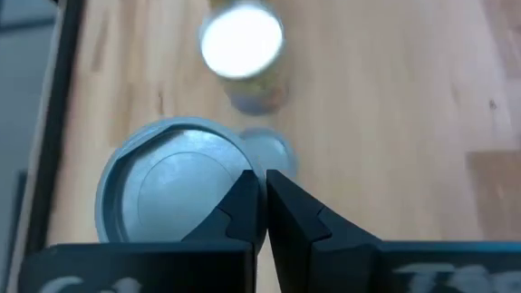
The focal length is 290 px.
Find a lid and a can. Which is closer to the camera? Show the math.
Lid: pixel (175, 167), depth: about 11.6 cm
Can: pixel (242, 39), depth: about 22.3 cm
Comparison: 11.6 < 22.3
Answer: lid
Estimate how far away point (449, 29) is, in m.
0.332
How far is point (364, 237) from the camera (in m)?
0.061
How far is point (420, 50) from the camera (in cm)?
33.3
